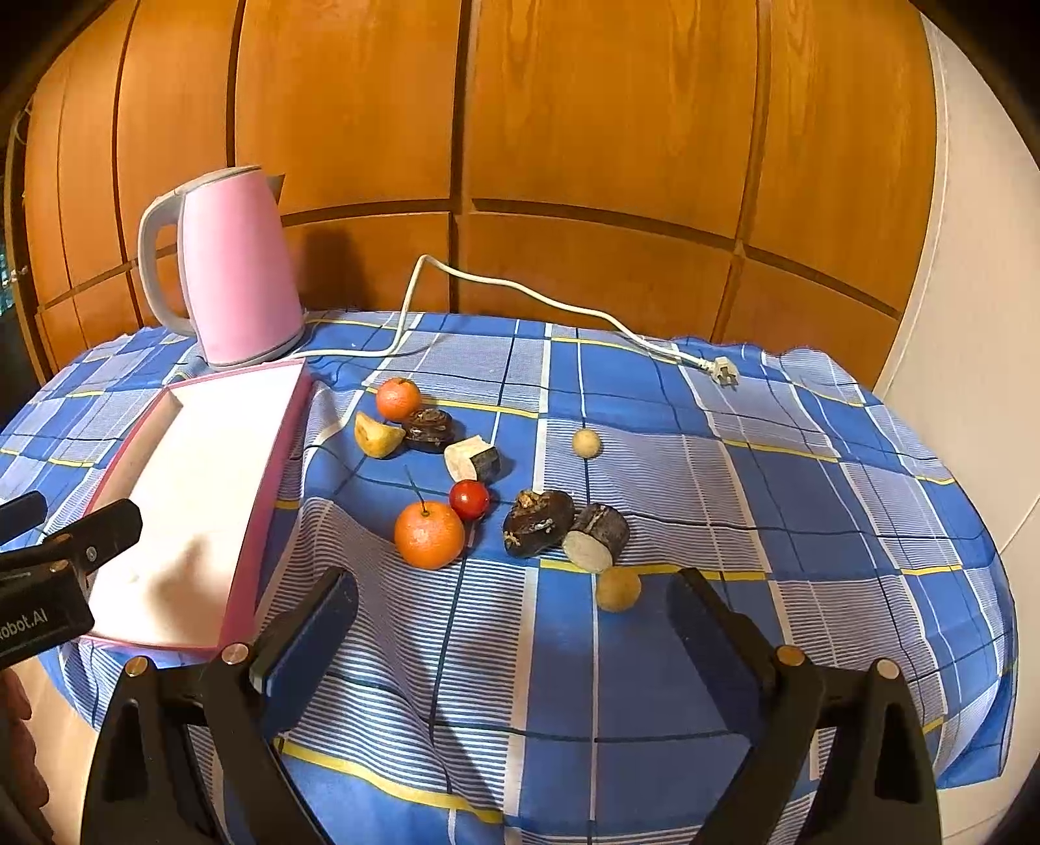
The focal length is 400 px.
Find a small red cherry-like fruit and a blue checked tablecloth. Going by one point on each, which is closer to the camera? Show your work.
Small red cherry-like fruit: pixel (470, 499), depth ≈ 25.3 cm
Blue checked tablecloth: pixel (650, 650), depth ≈ 19.3 cm
Depths: 19.3 < 25.3
Closer to the camera: blue checked tablecloth
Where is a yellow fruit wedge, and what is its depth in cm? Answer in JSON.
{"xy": [377, 434], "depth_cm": 28.3}
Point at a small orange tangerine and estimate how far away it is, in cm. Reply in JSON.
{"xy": [398, 398], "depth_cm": 31.8}
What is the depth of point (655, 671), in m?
0.18
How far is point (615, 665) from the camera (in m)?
0.19
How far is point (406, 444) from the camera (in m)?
0.31
